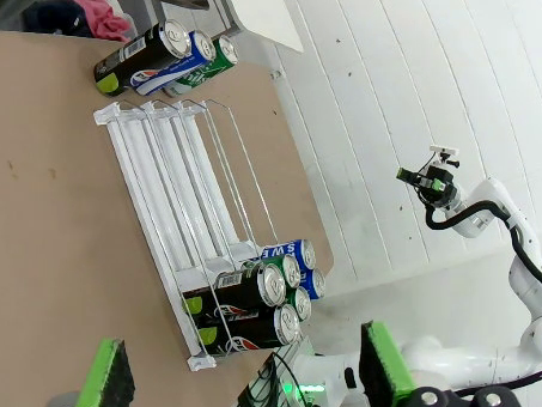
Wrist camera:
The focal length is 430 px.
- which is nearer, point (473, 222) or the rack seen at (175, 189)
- the rack seen at (175, 189)
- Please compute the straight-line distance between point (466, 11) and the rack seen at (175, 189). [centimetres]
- approx. 184.6cm
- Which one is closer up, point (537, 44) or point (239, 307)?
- point (239, 307)
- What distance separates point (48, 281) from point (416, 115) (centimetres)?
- approx. 194.9cm
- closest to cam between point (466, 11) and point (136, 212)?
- point (136, 212)
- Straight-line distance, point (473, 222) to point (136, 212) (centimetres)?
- approx. 85.9cm
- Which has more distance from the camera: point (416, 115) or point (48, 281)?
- point (416, 115)
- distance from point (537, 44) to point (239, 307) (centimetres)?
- approx. 198.1cm
